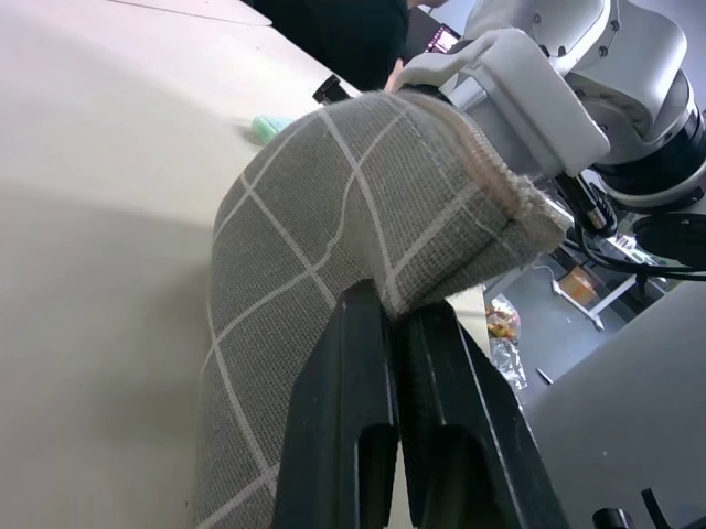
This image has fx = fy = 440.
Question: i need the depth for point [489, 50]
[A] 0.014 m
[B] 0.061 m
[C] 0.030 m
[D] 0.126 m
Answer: D

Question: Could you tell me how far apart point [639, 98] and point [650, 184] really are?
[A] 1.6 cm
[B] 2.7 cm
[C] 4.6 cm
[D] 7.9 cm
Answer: D

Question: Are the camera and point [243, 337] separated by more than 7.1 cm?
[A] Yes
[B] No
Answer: A

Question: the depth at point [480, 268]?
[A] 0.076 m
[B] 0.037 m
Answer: A

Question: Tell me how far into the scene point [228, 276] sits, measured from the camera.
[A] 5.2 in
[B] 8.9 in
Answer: A

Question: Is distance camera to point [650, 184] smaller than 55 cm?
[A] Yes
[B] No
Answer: A

